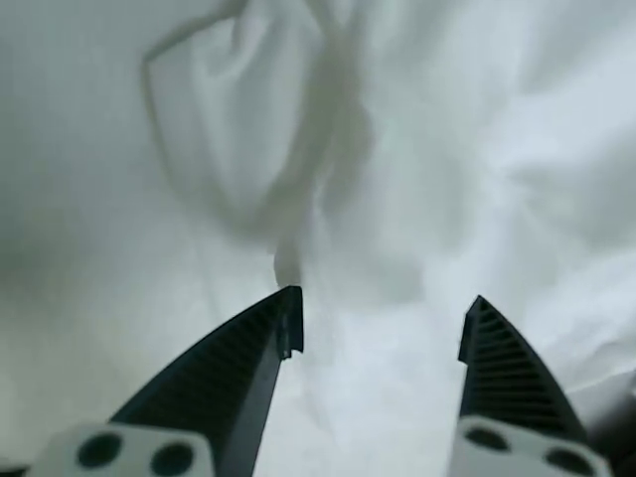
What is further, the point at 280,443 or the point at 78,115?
the point at 280,443

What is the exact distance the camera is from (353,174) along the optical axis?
13.1 cm

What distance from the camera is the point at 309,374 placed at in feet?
0.494

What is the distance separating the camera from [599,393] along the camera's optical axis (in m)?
0.165

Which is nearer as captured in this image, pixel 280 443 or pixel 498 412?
pixel 498 412

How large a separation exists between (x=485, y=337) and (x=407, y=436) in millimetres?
75

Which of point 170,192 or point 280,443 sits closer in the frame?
point 170,192

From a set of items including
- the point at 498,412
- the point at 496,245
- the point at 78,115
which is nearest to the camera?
the point at 498,412

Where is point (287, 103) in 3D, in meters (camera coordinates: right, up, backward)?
(-0.011, 0.037, -0.123)

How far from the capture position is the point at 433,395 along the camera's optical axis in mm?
158

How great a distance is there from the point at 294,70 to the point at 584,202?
98mm

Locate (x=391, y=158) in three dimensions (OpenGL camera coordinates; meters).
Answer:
(0.019, 0.023, -0.130)

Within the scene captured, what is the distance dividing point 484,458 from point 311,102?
94 mm

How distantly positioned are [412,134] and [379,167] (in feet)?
0.043

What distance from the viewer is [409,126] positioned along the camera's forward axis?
0.419 feet

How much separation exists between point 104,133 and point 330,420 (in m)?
0.116

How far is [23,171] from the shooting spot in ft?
0.397

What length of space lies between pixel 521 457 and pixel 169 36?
0.120 metres

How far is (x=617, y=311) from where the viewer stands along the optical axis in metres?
0.155

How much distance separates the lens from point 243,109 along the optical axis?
12.2 centimetres

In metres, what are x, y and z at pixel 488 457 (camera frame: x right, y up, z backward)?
(0.025, -0.034, -0.070)

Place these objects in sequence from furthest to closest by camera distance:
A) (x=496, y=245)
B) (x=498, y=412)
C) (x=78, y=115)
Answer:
(x=496, y=245), (x=78, y=115), (x=498, y=412)

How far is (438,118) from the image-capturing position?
0.419 ft
